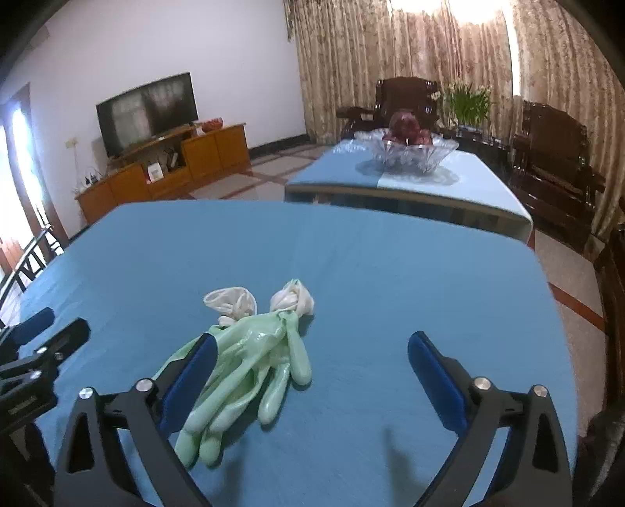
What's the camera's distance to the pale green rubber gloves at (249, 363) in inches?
6.1 inches.
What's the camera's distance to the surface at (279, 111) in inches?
119.3 inches.
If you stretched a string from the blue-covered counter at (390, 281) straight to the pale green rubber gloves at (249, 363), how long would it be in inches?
6.8 inches.
